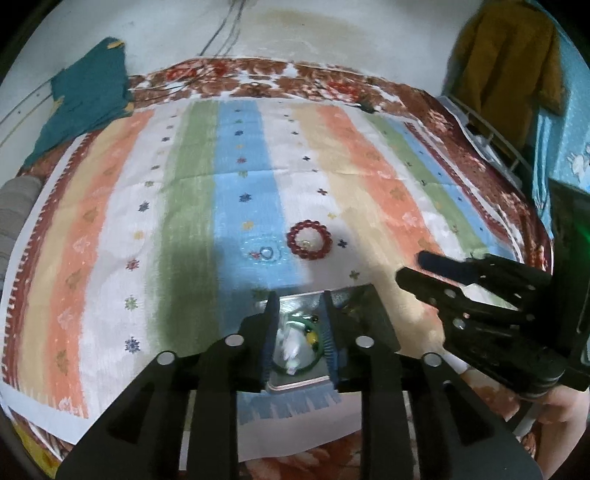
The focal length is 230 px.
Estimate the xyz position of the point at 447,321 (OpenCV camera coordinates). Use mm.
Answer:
(85, 45, 104)

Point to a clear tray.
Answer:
[295,386]

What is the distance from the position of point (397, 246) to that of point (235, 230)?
0.928ft

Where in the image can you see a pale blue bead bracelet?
[266,253]

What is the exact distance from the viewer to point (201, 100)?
1.900 ft

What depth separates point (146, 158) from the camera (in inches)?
15.49

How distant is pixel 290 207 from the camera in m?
0.387

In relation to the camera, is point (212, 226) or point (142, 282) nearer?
point (142, 282)

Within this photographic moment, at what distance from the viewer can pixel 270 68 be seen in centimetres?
73.4

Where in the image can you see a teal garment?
(85, 92)

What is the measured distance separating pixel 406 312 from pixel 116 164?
65.2 cm

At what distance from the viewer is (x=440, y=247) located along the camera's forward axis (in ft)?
1.345

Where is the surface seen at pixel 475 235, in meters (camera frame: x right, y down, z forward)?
(0.461, -0.022, 0.461)

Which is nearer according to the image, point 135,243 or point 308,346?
point 308,346

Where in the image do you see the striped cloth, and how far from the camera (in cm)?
[258, 166], 43.7 cm

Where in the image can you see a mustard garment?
[513, 63]

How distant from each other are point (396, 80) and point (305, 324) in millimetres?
1281

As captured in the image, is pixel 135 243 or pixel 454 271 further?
pixel 135 243

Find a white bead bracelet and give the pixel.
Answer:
[291, 347]

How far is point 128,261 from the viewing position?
0.266 metres

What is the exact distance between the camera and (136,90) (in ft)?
1.813

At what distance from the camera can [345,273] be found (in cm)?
33.4
